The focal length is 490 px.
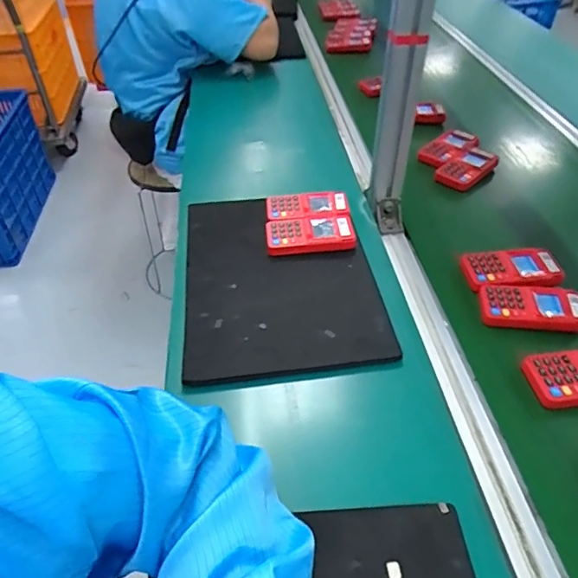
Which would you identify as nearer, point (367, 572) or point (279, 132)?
point (367, 572)

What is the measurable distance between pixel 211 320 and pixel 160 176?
963 mm

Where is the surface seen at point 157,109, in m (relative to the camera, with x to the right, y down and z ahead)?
(-0.332, -0.452, 1.235)

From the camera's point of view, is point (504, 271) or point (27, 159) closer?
point (504, 271)

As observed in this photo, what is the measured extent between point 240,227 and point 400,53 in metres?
0.312

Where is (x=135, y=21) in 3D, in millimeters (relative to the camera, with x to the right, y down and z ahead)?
(-321, -559, 1025)

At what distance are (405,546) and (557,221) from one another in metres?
0.684

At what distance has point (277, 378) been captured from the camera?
54.2 cm

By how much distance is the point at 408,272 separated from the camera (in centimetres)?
66.9

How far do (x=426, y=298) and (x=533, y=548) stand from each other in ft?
0.996

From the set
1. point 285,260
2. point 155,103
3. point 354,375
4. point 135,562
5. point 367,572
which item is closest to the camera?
point 135,562

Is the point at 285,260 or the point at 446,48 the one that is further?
the point at 446,48

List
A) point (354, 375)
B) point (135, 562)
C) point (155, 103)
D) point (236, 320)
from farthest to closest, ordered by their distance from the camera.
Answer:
point (155, 103) → point (236, 320) → point (354, 375) → point (135, 562)

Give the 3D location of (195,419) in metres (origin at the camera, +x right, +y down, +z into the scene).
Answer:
(-0.066, 0.092, 0.346)

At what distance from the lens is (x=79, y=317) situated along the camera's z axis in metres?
1.848

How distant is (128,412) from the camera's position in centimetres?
32.1

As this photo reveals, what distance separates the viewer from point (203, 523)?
31.2 cm

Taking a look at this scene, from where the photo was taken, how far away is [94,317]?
1824 mm

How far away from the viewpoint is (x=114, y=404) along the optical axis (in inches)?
12.39

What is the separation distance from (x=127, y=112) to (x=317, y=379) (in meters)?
1.010

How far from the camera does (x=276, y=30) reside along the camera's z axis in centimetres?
107.3

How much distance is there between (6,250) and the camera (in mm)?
1860

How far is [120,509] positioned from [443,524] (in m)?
0.282
